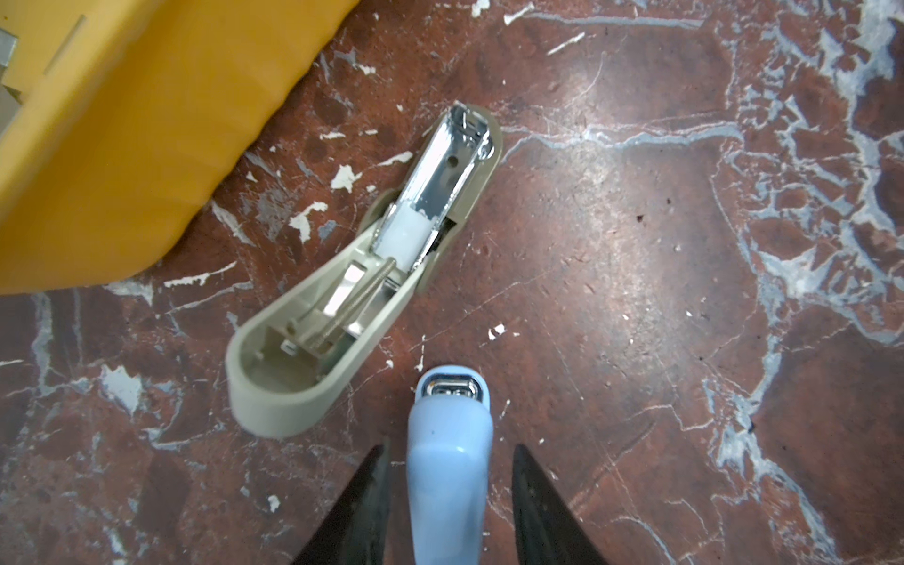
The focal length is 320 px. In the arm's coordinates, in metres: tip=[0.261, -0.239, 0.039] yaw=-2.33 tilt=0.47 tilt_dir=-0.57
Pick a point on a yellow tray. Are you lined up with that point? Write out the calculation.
Yellow tray: pixel (149, 87)
Where the gripper would land: (448, 464)
Gap right in the picture ~ -0.068 m
Gap up in the picture ~ 0.093 m
Picture right, in the arm's axes = (cos(yaw), sin(yaw)) = (cos(-2.33), sin(-2.33)) = (-0.688, -0.725)
Picture up, in the arm's axes = (-sin(yaw), cos(yaw)) = (0.725, -0.688)
Move = gap right * picture right + gap up * picture up = -0.068 * (-0.688, -0.725) + 0.093 * (0.725, -0.688) = (0.114, -0.015) m
Target = tip + move = (0.261, -0.239) + (0.114, -0.015) = (0.375, -0.254) m
Length of the move = sqrt(0.114**2 + (-0.015)**2) = 0.115 m
Lined up (within 0.02 m)? 0.115 >= 0.02, so no
